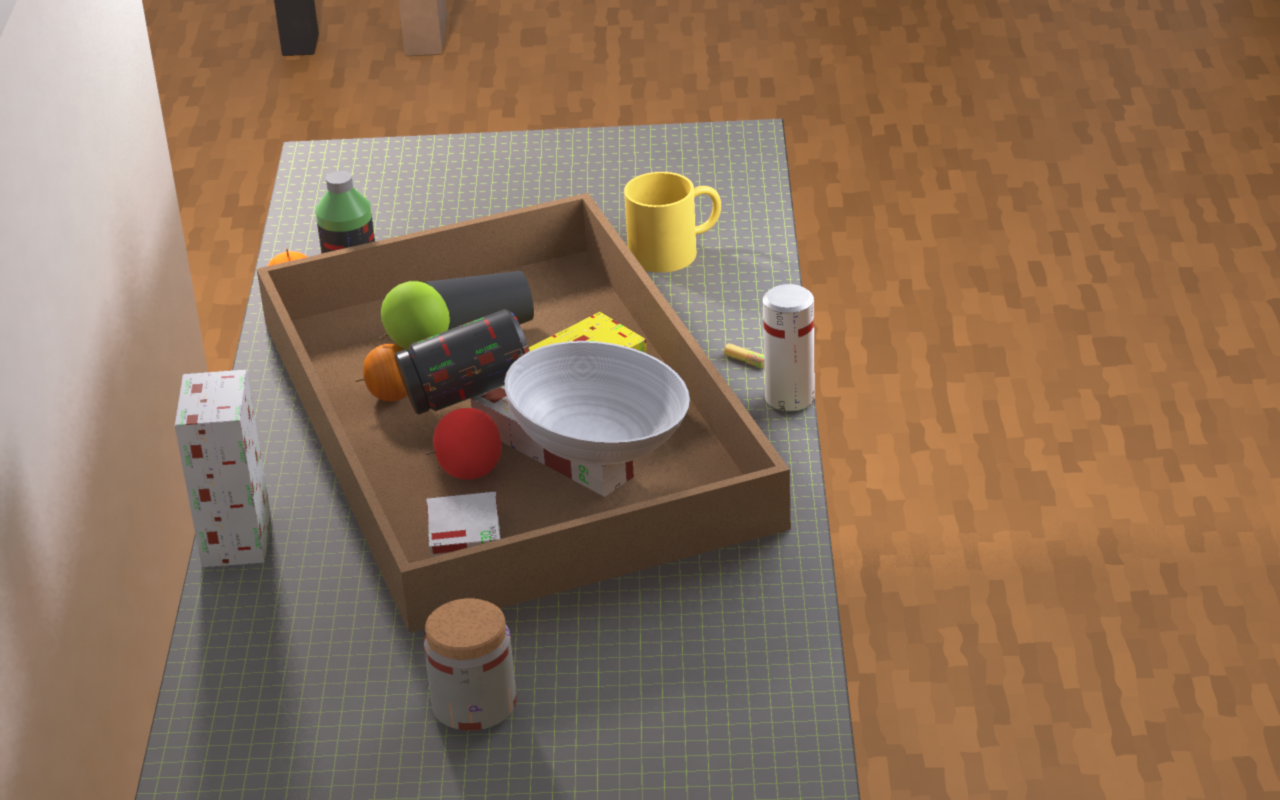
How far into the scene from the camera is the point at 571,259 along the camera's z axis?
294.9 cm

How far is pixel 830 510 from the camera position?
351.6 cm

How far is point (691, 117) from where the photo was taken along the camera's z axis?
448.7 cm

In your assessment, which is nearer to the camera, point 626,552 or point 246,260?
point 626,552

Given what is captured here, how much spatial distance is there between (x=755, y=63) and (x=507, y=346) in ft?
7.09

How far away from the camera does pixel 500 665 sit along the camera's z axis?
225.2cm

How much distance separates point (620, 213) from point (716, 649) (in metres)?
0.82

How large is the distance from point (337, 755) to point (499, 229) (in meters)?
0.83

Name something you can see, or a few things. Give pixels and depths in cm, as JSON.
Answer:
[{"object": "battery", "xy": [744, 355], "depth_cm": 274.8}, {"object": "box", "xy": [223, 468], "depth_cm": 243.6}]

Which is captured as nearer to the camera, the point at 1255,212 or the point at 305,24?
the point at 1255,212

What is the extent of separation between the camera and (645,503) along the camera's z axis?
243.1cm

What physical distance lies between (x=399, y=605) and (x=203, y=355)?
3.593 ft

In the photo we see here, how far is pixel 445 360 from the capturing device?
258.6 cm

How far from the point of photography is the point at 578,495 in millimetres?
2567

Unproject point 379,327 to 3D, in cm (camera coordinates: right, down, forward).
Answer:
(-29.8, -8.3, 284.8)

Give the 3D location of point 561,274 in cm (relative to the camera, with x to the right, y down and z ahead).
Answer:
(-9.2, -14.7, 292.3)

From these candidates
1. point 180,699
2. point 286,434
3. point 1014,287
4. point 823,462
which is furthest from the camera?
point 1014,287

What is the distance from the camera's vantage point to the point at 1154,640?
325.4 cm
